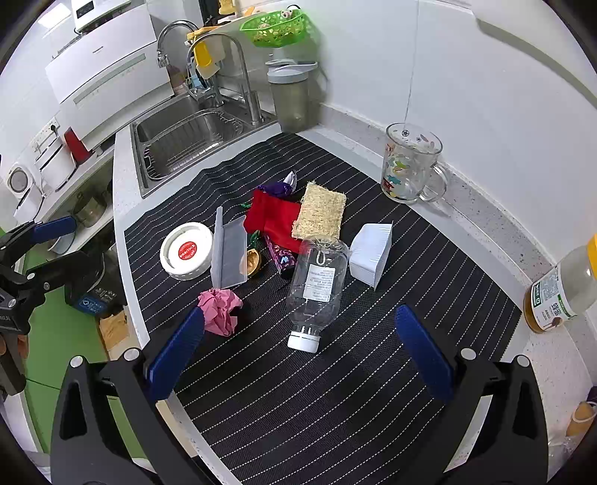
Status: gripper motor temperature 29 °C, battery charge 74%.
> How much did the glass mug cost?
The photo can't tell me that.
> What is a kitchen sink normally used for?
Washing dishes and food
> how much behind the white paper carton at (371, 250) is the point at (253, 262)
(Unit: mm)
44
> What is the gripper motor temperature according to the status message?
29 °C
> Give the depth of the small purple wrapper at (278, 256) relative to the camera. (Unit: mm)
287
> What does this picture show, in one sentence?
A kitchen counter with a black striped mat holding a clear bottle, a red cloth, crumpled pink paper and other small items, with a sink behind and dark gripper parts with blue pads in the foreground.
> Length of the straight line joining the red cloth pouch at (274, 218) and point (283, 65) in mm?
333
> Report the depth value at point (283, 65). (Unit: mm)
370
